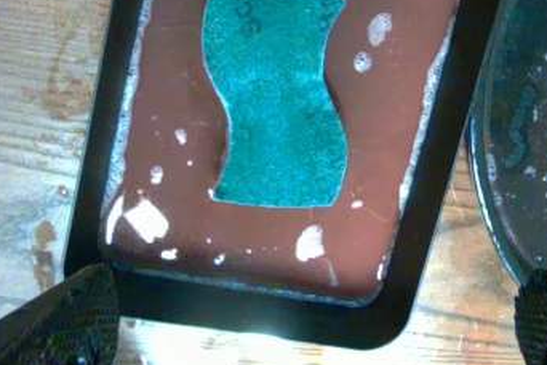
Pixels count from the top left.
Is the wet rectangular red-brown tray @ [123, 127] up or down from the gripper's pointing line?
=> Down
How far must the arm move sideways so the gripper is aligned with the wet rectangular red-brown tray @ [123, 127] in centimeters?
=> Left by 10.7 centimetres
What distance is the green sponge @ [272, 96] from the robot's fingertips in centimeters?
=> 18.1 centimetres
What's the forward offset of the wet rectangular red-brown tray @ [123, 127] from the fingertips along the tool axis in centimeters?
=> 18.2 centimetres
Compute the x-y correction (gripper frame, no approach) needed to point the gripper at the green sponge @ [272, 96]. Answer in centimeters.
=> Left by 2.4 centimetres; down by 4.0 centimetres
